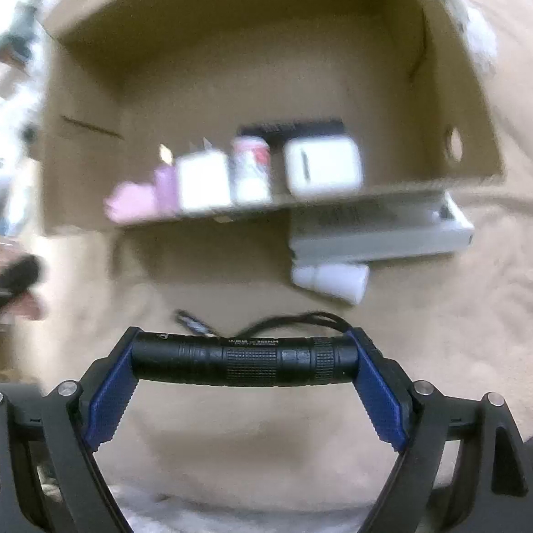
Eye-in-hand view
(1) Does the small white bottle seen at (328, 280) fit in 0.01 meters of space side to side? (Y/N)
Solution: N.
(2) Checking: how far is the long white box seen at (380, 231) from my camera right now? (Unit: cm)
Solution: 16.2 centimeters.
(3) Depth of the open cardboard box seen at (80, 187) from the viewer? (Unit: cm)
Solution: 21.8 centimeters.
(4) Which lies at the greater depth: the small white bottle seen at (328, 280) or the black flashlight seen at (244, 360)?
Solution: The small white bottle.
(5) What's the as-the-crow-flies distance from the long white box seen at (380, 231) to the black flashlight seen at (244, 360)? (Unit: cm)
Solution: 11.9 centimeters.
